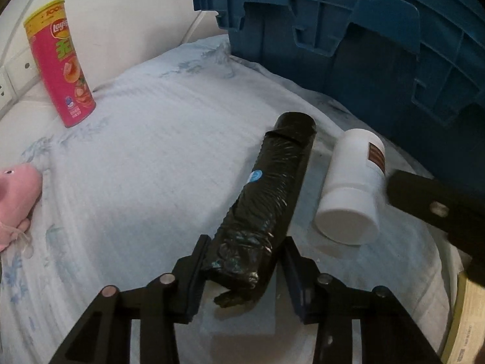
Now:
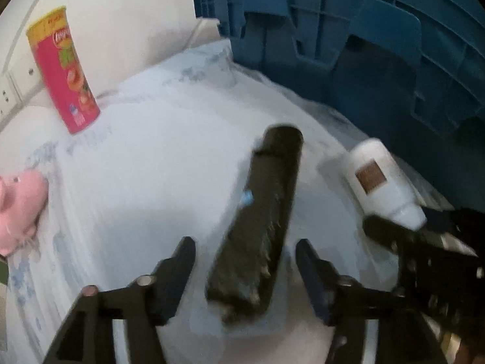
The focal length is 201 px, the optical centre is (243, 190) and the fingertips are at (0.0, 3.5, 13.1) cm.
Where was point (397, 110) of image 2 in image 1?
[396, 97]
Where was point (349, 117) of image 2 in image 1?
[348, 106]
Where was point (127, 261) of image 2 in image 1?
[123, 255]
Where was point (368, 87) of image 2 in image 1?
[368, 75]
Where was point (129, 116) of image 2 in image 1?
[126, 107]
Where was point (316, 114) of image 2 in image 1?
[315, 104]
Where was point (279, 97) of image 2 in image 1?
[278, 87]
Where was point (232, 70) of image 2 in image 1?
[230, 62]
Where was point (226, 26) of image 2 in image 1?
[225, 16]
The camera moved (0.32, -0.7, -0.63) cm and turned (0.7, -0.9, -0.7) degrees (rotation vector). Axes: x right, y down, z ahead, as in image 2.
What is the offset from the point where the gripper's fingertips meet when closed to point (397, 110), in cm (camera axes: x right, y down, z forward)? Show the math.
In image 1: (396, 97)
Lens distortion: too large to triangulate
Depth by eye ≈ 14.6 cm
Right of the camera ≈ 15.5 cm
Down from the camera ≈ -8.1 cm
Offset = (right, down, depth) − fingertips = (15.5, -8.1, 14.6) − (0.0, 3.5, 13.1) = (15.5, -11.6, 1.5) cm
Between the fingers? no
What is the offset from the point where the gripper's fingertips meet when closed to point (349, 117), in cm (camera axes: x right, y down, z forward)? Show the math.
In image 1: (348, 106)
Lens distortion: too large to triangulate
Depth by eye ≈ 20.8 cm
Right of the camera ≈ 12.9 cm
Down from the camera ≈ -8.9 cm
Offset = (right, down, depth) − fingertips = (12.9, -8.9, 20.8) − (0.0, 3.5, 13.1) = (12.9, -12.4, 7.7) cm
Between the fingers? no
